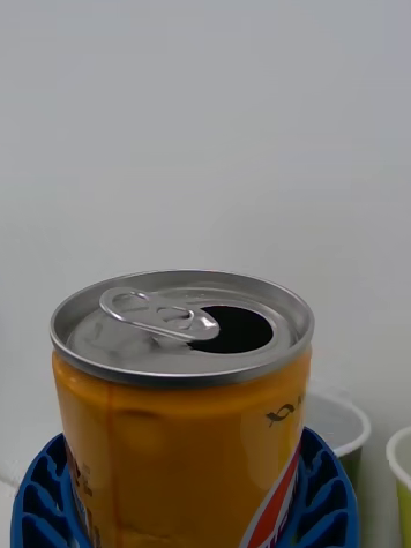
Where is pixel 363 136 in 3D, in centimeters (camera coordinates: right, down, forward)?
(14.4, -12.6, 42.0)

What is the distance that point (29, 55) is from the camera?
2.073ft

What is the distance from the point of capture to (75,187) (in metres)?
0.606

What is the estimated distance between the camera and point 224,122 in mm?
489

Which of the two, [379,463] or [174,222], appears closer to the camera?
[379,463]

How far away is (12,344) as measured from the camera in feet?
2.244

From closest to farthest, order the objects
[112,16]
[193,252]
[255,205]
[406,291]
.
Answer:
[406,291]
[255,205]
[193,252]
[112,16]

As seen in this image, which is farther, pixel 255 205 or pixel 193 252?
pixel 193 252

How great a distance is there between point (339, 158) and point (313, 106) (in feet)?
0.192

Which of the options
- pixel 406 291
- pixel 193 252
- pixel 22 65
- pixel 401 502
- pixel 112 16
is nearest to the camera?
pixel 401 502

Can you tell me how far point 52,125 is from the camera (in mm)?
621

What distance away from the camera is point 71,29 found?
0.592 m

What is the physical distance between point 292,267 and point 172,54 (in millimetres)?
282

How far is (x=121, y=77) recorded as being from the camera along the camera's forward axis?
1.824ft

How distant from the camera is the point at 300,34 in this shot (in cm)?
44.3

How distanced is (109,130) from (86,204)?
101mm

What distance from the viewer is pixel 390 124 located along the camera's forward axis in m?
0.408

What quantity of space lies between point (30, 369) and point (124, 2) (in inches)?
20.34

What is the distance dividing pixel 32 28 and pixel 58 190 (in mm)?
235

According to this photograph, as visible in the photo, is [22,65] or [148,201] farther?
[22,65]

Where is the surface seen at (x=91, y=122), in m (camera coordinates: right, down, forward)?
(-0.149, -0.198, 0.586)

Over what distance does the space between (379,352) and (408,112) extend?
0.212 m

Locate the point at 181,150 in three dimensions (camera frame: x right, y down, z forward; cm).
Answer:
(-2.7, -14.1, 51.7)
